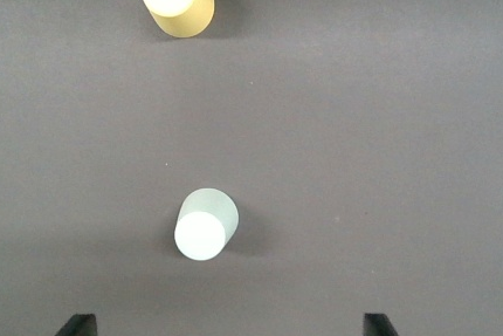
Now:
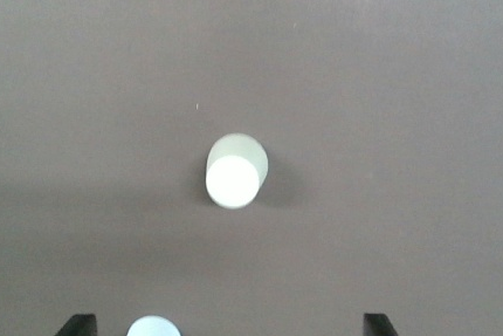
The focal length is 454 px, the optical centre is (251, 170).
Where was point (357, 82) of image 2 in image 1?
[316, 131]
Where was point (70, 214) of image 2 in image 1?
[52, 276]
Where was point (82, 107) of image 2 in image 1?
[58, 172]
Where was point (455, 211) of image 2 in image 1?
[424, 247]
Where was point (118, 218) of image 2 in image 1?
[98, 276]
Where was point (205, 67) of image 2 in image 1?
[171, 127]
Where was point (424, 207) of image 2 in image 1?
[393, 246]
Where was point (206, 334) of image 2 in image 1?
out of view
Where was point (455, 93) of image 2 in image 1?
[410, 134]
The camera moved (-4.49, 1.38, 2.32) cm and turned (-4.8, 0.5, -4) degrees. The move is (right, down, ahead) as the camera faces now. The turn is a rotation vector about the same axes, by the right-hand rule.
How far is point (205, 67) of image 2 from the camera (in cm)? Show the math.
In image 1: (171, 127)
Lens distortion: small
Corrected for the turn = (171, 127) rotated by (4.8, -0.5, 4) degrees = (170, 82)
Disparity in x = 170 - 205 = -35 px
Pixels from centre = 170 - 251 = -81 px
Depth = (focal length × move right - pixels from centre × move ahead) / disparity = (454 × (-4.49) - (-81) × 2.32) / (-35) = (-2038.46 - (-187.92)) / (-35) = -1850.54 / (-35) = 52.9 cm
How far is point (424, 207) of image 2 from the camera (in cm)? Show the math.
In image 1: (393, 246)
Lens distortion: small
Corrected for the turn = (393, 246) rotated by (4.8, -0.5, 4) degrees = (383, 217)
Disparity in x = 383 - 424 = -41 px
Pixels from centre = 383 - 251 = 132 px
Depth = (focal length × move right - pixels from centre × move ahead) / disparity = (454 × (-4.49) - 132 × 2.32) / (-41) = (-2038.46 - 306.24) / (-41) = -2344.7 / (-41) = 57.2 cm
